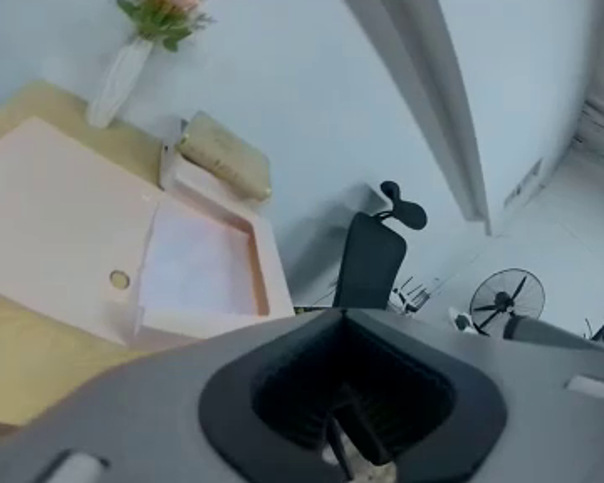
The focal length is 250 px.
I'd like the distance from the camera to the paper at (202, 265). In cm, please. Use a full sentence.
Along the camera's viewing axis, the paper at (202, 265) is 45.5 centimetres out.
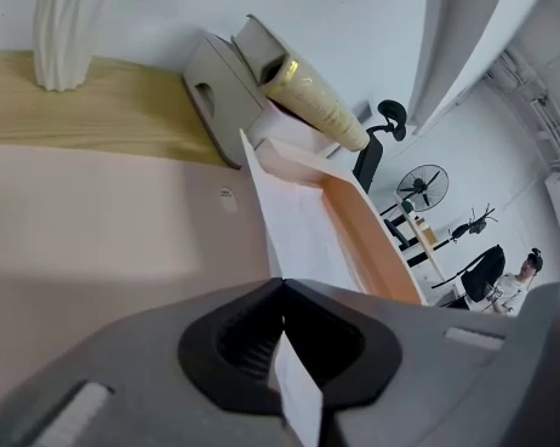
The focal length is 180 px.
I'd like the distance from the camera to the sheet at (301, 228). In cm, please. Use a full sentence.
Along the camera's viewing axis, the sheet at (301, 228) is 22.1 centimetres out.
